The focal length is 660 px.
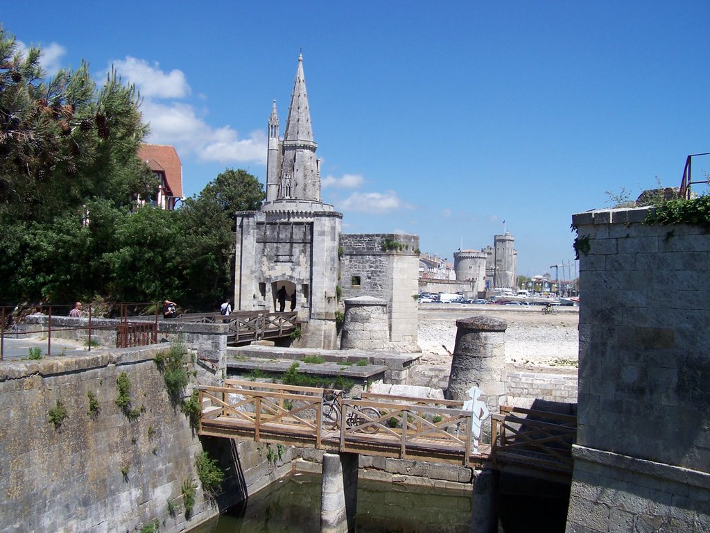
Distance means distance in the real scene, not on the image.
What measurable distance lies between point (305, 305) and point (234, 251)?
438 cm

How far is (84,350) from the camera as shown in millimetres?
11625

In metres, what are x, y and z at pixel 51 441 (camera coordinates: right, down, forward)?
(-4.53, 2.62, 9.88)

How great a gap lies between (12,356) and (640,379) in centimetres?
972

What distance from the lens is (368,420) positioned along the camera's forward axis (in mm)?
12297

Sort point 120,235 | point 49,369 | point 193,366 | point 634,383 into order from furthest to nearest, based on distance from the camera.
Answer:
1. point 120,235
2. point 193,366
3. point 49,369
4. point 634,383

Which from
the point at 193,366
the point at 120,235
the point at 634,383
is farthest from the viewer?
the point at 120,235

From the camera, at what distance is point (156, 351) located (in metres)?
12.3

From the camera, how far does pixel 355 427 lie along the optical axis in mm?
12438

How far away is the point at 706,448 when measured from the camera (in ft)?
25.4

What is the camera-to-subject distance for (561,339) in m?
24.2

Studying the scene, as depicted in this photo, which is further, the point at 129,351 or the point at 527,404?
the point at 527,404

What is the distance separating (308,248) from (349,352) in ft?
21.0

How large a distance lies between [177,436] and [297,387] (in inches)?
96.4

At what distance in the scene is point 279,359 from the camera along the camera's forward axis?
1767 centimetres

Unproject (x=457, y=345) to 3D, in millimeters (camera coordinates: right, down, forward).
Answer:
(2260, 1739, 14609)

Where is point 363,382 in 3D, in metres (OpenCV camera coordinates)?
(0.21, 2.82, 16.12)

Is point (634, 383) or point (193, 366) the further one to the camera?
point (193, 366)

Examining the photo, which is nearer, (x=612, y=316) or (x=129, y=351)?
(x=612, y=316)

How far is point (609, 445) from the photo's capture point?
856cm

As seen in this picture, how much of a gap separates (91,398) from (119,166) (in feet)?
13.7

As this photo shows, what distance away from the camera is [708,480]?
302 inches

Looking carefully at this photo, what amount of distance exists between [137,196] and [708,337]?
31.6 metres
